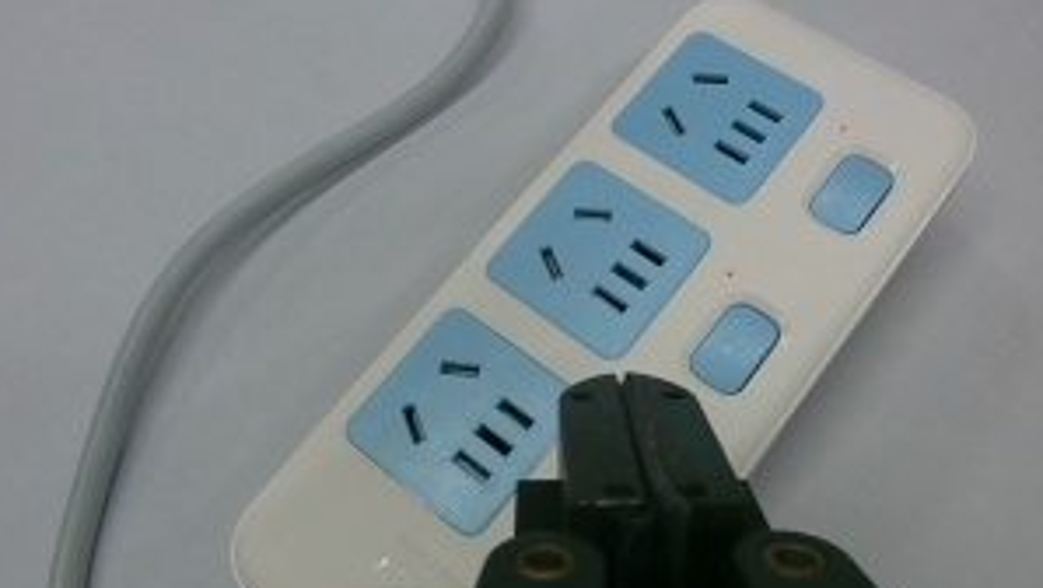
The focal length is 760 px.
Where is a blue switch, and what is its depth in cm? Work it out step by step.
Position in the image: (733, 348)
Edges: (707, 384), (760, 314)
Span in pixels = √((760 − 707)² + (384 − 314)²) = 88 px
Physical span ≈ 1.7 cm
Depth = focal length × physical span / span in pixels = 760 × 1.7 / 88 = 14.7 cm
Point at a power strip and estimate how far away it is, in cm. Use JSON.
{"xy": [614, 295], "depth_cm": 15.0}
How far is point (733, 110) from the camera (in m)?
0.162
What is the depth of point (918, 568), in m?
0.156
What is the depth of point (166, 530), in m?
0.172
